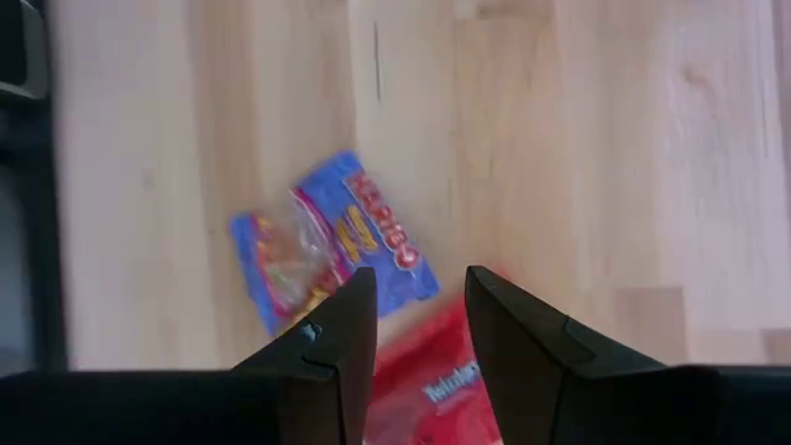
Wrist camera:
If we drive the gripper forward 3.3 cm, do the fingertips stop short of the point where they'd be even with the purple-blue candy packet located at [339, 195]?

yes

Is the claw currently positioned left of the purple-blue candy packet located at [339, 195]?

no

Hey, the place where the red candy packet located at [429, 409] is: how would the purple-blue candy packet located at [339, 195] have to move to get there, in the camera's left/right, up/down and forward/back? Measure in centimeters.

right 3.8 cm, down 9.0 cm, back 0.6 cm

